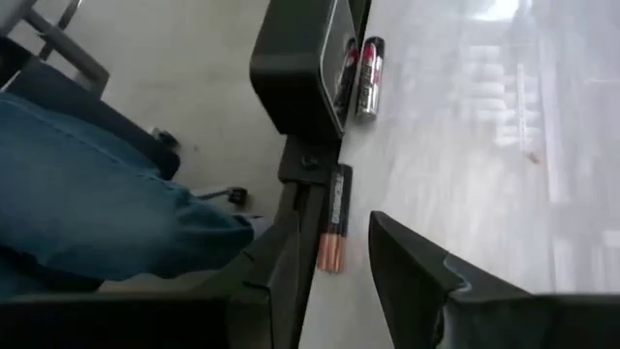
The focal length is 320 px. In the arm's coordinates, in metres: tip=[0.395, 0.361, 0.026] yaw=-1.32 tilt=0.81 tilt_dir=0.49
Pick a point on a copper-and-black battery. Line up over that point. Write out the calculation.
Copper-and-black battery: at (335, 218)
Where the gripper would land: (344, 237)
Error right in the picture: about -0.003 m
Error up in the picture: about 0.008 m
Picture right, in the arm's axes = (cos(yaw), sin(yaw)) = (cos(-1.32), sin(-1.32)) = (0.248, -0.969)
Picture up, in the arm's axes = (-sin(yaw), cos(yaw)) = (0.969, 0.248)
Move = error right * picture right + error up * picture up = -0.003 * (0.248, -0.969) + 0.008 * (0.969, 0.248) = (0.007, 0.005) m
Target = tip + move = (0.395, 0.361) + (0.007, 0.005) = (0.402, 0.366) m
Length of the move = sqrt(0.007^2 + 0.005^2) = 0.009 m
Lined up to begin with (within 0.02 m)? 0.009 < 0.02, so yes
